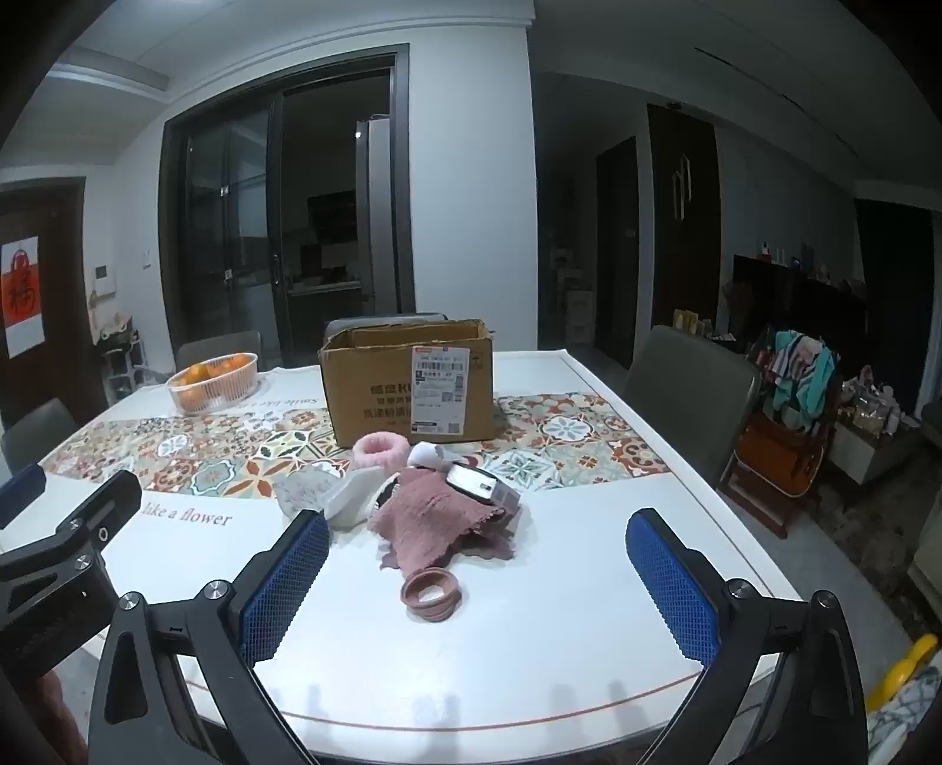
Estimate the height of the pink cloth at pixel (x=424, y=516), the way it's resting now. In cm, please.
6.4 cm.
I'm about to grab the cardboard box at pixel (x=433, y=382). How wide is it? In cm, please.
22.8 cm.
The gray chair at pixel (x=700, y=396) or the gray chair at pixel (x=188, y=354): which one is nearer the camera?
The gray chair at pixel (x=700, y=396).
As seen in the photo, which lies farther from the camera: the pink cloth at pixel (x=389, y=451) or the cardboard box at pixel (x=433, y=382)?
The cardboard box.
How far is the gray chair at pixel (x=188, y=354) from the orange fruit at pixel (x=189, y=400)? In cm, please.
42.1 cm.
